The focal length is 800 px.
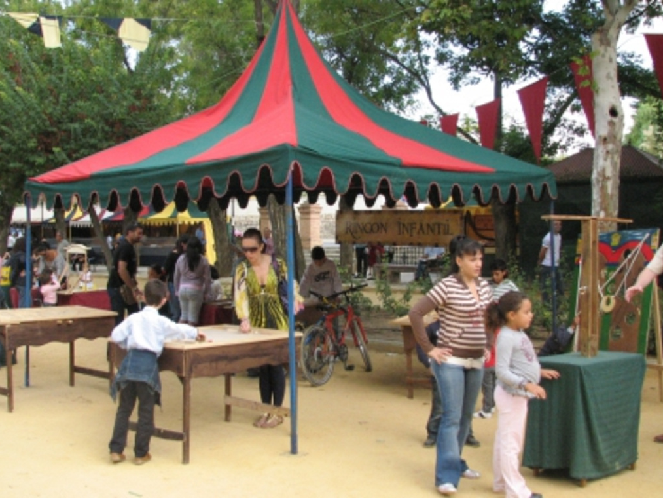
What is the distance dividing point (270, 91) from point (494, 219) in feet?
30.4

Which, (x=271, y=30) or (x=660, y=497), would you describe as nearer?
(x=660, y=497)

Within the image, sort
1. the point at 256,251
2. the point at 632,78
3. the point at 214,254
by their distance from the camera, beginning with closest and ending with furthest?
1. the point at 256,251
2. the point at 632,78
3. the point at 214,254

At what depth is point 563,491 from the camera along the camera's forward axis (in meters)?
5.44

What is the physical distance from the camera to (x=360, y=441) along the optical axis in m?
6.78

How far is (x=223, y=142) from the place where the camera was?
25.1ft

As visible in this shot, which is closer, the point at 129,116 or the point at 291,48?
the point at 291,48

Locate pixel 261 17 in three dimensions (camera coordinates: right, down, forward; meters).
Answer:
(-1.33, -4.40, 15.27)

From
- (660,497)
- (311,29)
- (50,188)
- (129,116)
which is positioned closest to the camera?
(660,497)

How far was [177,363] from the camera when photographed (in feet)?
20.1

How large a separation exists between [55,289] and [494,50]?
778 centimetres

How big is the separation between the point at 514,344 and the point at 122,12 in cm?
2250

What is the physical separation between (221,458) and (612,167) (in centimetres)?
639

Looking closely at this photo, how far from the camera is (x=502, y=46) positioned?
13594 mm

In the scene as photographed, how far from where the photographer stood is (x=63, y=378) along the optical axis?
977 centimetres

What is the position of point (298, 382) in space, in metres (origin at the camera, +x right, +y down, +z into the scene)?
(-0.37, 1.53, 9.19)

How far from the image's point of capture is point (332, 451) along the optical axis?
6.50 meters

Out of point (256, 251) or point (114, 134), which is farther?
point (114, 134)

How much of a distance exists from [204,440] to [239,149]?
2511mm

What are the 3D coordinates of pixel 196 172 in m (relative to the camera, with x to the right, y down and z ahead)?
(-1.18, -0.67, 7.02)

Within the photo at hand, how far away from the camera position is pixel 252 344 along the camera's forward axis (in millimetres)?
6545

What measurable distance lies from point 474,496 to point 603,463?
95 centimetres

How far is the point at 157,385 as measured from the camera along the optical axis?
6.04 meters
